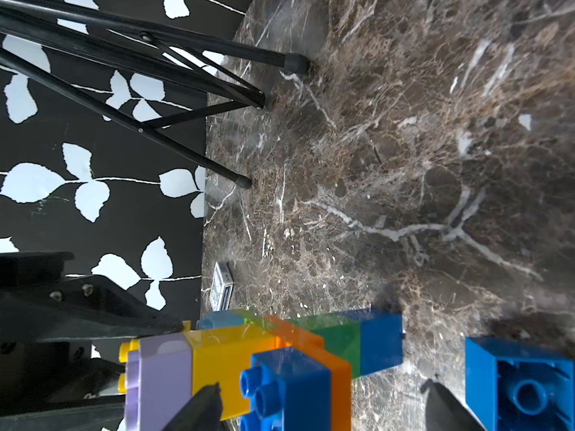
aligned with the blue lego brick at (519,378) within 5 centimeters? No
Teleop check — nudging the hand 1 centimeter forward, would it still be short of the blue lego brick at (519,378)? Yes
